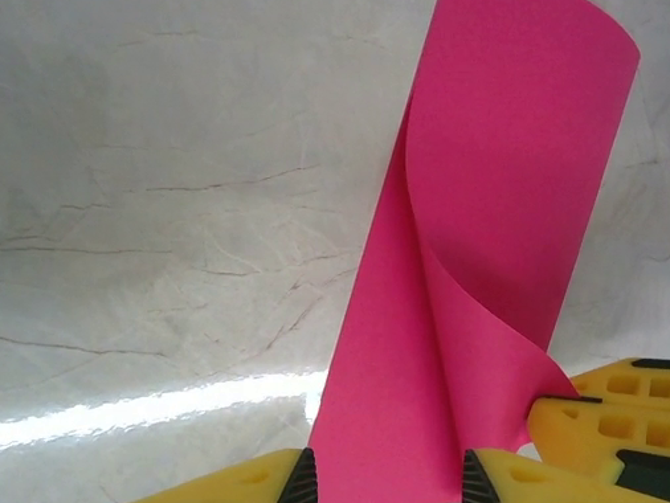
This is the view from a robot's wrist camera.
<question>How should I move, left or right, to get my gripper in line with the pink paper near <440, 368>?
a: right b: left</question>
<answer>a</answer>
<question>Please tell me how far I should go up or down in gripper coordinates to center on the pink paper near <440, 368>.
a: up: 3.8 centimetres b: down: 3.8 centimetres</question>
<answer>b</answer>
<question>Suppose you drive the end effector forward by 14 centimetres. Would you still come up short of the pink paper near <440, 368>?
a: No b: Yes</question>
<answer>a</answer>
